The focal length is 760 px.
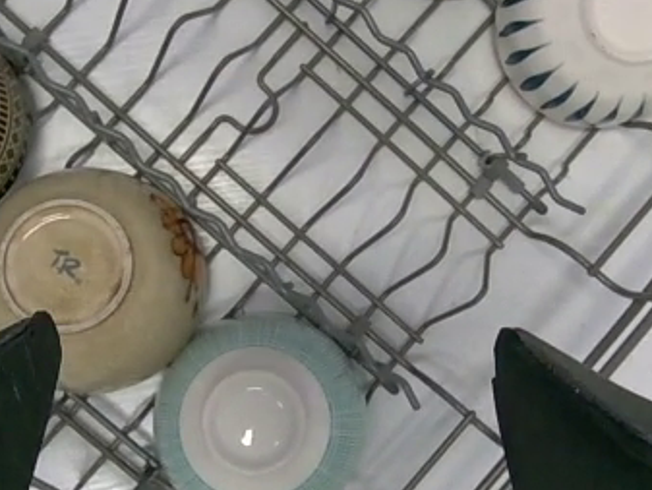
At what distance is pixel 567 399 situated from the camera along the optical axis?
108 mm

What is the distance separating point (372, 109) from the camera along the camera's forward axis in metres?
0.428

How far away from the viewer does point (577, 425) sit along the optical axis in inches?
4.10

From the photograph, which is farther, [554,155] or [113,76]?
[554,155]

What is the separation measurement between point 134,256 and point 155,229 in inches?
0.75

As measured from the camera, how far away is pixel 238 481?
1.146 ft

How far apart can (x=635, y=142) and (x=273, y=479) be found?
0.928 feet

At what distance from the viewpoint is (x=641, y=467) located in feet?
0.277

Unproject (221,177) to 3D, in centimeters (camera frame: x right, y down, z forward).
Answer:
(-5.8, -3.7, 41.6)

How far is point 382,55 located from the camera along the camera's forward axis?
1.409 feet

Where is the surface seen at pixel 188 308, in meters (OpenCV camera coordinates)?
(-0.068, 0.031, 0.371)

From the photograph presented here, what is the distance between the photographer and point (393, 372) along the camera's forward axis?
1.399 ft

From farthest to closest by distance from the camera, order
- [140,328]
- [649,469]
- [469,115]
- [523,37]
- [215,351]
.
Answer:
[469,115] → [523,37] → [215,351] → [140,328] → [649,469]

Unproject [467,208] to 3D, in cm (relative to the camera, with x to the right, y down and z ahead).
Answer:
(8.0, -2.1, 43.4)

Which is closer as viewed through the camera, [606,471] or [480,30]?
[606,471]

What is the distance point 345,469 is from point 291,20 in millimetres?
241

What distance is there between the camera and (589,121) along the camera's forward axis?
1.342 ft

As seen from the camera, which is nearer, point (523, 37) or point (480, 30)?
point (523, 37)

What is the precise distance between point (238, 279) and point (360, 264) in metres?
0.069

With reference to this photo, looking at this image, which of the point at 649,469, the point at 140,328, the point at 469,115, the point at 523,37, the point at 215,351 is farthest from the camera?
the point at 469,115

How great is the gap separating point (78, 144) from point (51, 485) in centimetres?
18.5

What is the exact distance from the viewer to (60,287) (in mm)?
331

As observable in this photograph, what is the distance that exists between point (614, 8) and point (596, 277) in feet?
0.491
